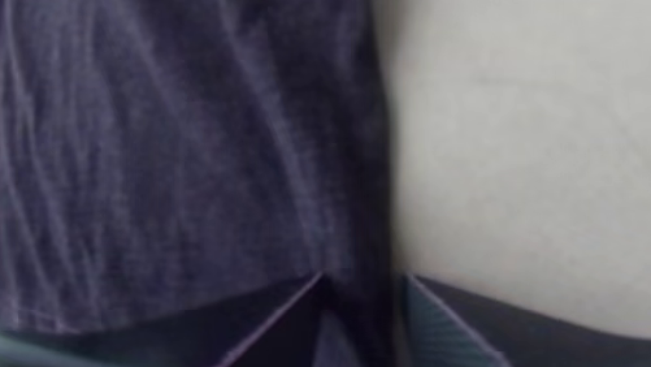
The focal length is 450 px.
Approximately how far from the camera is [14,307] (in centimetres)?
17.1

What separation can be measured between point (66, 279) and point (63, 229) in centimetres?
1.9

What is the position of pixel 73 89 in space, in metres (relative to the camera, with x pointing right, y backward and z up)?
(-0.101, -0.156, 0.036)

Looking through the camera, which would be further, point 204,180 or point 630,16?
point 204,180

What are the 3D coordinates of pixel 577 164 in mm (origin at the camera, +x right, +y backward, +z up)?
(64, -101, 4)

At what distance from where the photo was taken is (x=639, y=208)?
9.5 cm

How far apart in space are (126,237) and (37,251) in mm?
59

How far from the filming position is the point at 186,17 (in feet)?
0.45

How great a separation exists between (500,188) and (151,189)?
0.11 metres

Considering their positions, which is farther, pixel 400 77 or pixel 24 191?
pixel 24 191

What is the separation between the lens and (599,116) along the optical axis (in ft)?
0.32

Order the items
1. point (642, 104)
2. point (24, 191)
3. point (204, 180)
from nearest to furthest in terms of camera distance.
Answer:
point (642, 104)
point (204, 180)
point (24, 191)

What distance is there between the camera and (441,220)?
4.41 inches

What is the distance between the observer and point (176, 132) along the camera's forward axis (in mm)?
137

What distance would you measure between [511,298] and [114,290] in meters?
0.13

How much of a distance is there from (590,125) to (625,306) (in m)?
0.05

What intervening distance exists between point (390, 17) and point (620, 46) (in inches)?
2.54

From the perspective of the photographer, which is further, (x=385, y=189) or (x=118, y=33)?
(x=118, y=33)

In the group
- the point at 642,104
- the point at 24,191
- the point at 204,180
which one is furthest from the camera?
the point at 24,191

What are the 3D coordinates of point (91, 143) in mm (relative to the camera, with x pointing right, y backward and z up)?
(-87, -150, 14)

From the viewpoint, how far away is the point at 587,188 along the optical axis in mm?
100

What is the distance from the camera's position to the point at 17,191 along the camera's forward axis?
16.7 centimetres

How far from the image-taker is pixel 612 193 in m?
0.10
